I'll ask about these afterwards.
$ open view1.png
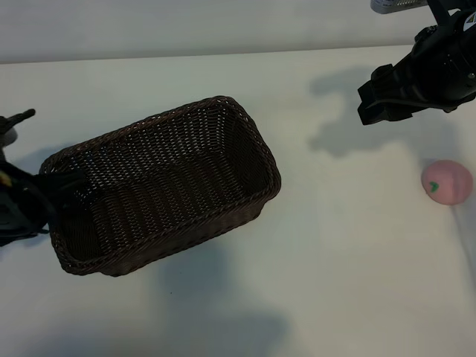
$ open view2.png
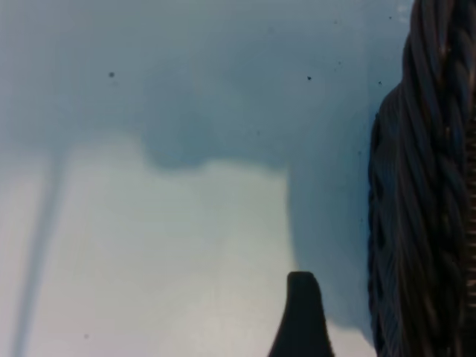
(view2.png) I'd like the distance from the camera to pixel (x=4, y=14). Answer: 18.5 cm
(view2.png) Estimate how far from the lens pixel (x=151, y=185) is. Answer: 20.2 cm
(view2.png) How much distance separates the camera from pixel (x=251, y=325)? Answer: 21.5 cm
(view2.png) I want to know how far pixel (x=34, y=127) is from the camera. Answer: 19.3 cm
